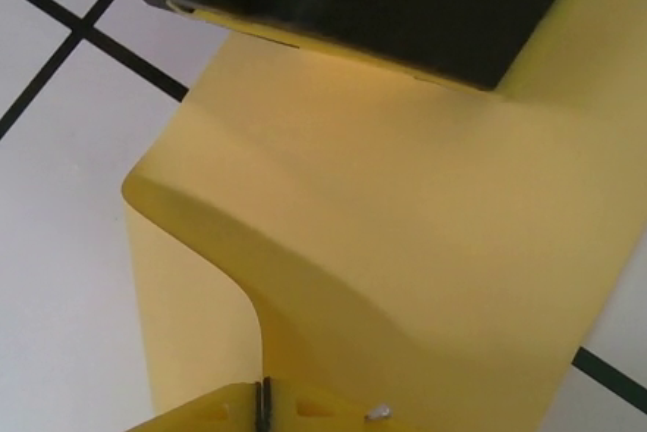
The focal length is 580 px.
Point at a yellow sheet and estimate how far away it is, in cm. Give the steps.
Pixel: (426, 241)
Edges: (225, 47), (626, 260)
Apparent size = sqrt((626 - 225)^2 + (260 - 47)^2) = 454 px
Actual size ≈ 9.5 cm
Depth = focal length * actual size / apparent size = 580 * 9.5 / 454 = 12.1 cm
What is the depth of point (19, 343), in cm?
12.7
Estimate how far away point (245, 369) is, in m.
0.12
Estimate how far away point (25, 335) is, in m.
0.13
